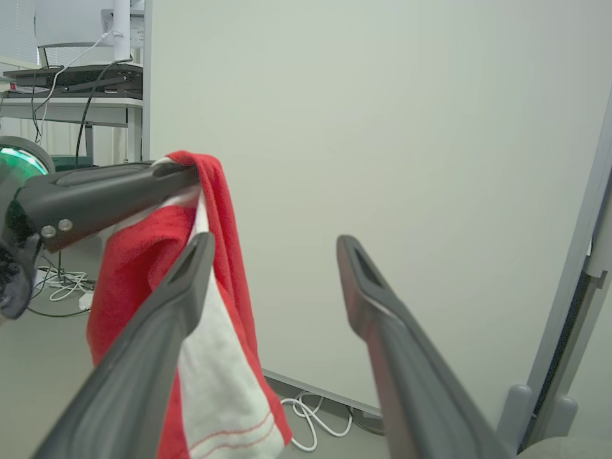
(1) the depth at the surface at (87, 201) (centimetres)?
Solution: Approx. 11.2 centimetres
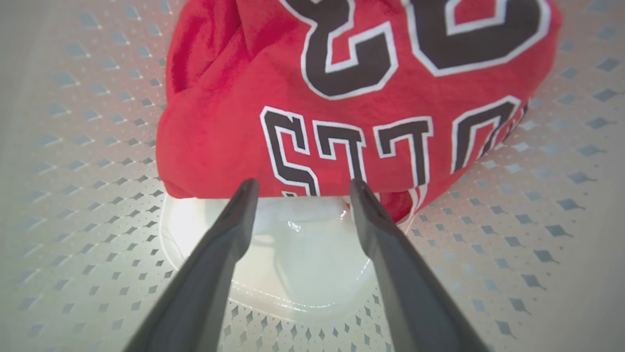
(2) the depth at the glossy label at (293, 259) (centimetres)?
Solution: Approx. 20.7 centimetres
